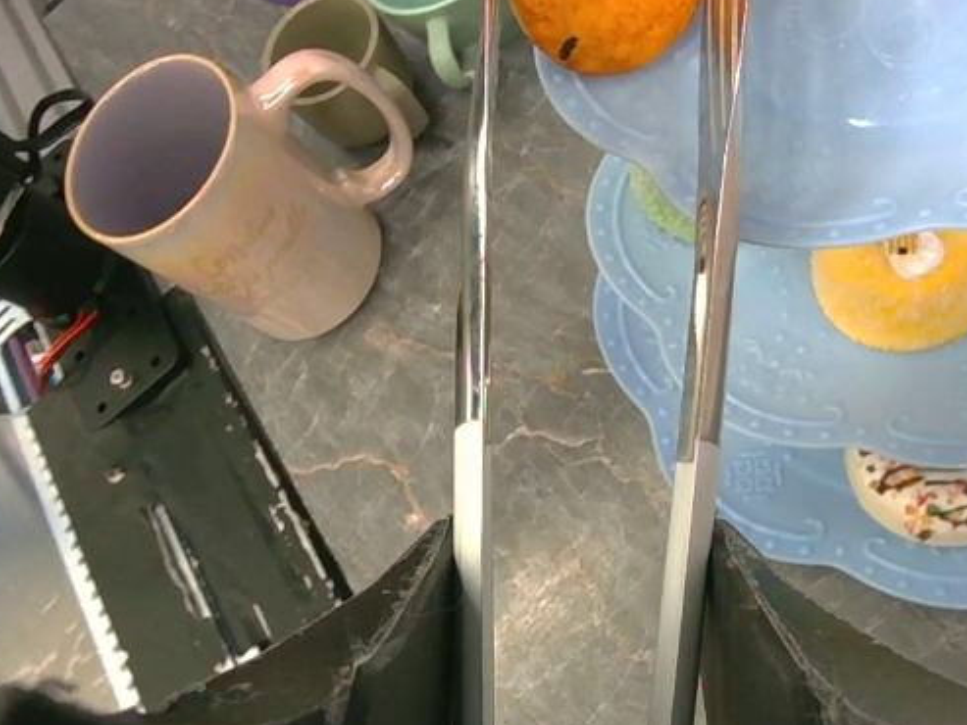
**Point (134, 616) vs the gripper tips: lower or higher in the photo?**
lower

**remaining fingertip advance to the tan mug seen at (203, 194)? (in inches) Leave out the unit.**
7.8

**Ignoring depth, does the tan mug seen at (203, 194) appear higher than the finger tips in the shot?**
yes

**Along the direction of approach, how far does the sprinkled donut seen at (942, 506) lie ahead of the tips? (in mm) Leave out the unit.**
83

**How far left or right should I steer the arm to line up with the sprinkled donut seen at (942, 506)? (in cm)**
12.0 right

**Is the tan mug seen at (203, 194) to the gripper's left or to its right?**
left

